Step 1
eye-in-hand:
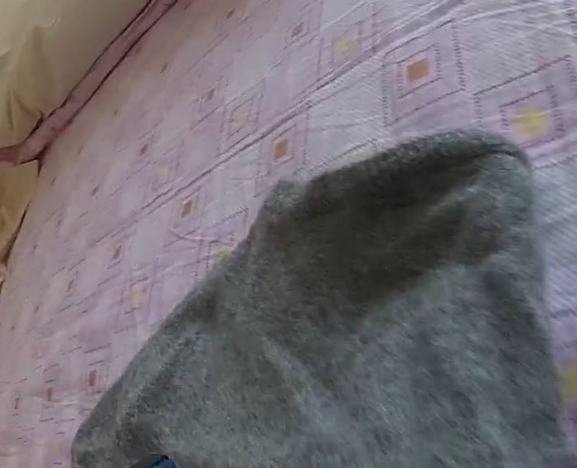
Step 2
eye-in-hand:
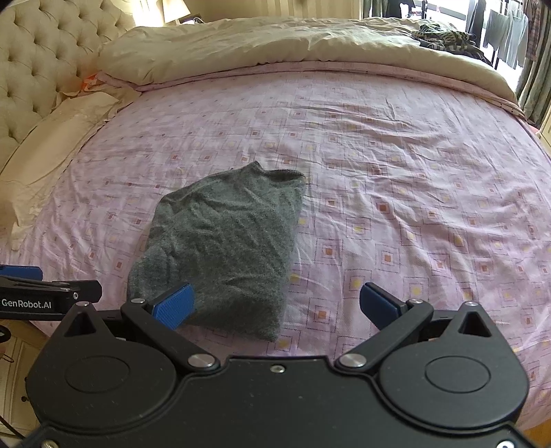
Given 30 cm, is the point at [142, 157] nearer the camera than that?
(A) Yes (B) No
B
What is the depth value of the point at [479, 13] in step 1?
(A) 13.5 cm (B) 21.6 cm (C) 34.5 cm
B
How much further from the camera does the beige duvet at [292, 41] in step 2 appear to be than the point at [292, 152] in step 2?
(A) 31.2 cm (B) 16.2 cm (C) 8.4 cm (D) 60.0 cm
B
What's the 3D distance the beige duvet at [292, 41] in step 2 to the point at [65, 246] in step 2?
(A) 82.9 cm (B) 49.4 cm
A
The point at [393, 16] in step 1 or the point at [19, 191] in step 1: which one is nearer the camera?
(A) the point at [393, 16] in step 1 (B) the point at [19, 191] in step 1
A
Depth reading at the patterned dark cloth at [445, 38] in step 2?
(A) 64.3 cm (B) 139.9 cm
A
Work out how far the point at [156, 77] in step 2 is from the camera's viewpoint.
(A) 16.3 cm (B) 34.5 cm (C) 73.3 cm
C
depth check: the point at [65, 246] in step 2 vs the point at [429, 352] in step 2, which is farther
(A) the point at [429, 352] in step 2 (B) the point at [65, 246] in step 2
B
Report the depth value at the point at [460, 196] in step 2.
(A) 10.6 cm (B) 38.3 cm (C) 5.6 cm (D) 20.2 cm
B
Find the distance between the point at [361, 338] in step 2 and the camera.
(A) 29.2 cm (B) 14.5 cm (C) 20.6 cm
A
